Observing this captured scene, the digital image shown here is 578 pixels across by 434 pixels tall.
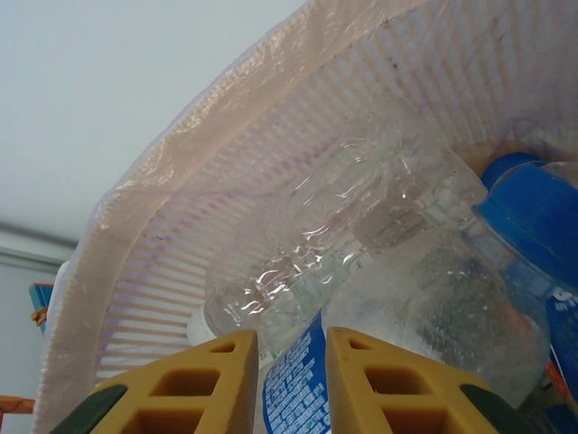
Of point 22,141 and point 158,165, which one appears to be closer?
point 158,165

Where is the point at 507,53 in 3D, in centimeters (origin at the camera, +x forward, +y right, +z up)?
(12.4, 7.6, 5.7)

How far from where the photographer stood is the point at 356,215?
168 millimetres

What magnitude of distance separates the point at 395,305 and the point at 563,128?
0.337 ft

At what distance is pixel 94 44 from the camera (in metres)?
0.307

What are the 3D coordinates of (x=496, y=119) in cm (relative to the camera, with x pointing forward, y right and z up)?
(15.5, 9.1, 4.2)

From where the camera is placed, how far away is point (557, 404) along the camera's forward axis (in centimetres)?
10.2

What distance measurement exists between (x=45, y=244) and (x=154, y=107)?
0.645 metres

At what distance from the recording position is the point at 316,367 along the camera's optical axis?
0.354 ft

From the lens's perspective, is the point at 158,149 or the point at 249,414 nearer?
the point at 249,414

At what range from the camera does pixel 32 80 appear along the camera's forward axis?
352 millimetres

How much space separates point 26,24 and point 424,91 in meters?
0.325

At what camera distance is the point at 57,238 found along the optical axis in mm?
853

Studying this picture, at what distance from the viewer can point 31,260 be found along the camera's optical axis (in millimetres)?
802

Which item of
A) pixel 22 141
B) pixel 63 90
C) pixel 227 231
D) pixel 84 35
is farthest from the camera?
pixel 22 141

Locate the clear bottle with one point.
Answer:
[343,218]

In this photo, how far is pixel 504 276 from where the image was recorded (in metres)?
0.111

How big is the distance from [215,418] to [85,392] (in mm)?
138
